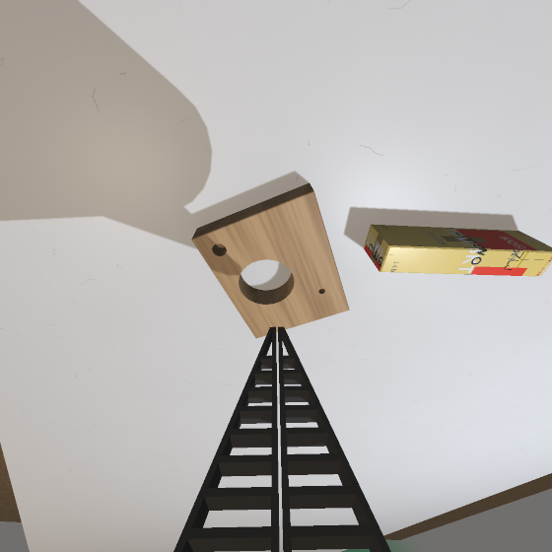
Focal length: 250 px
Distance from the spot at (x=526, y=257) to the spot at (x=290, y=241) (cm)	14.5
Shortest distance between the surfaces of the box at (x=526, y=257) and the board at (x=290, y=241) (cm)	2.3
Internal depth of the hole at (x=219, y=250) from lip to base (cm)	1.1
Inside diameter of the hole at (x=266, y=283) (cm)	3.8
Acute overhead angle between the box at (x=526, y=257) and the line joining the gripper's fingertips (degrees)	5
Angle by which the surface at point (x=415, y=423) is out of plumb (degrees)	90
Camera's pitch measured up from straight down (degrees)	35
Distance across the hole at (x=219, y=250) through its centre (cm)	0.9
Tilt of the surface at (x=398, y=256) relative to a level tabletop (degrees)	0
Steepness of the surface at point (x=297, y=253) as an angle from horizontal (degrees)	0
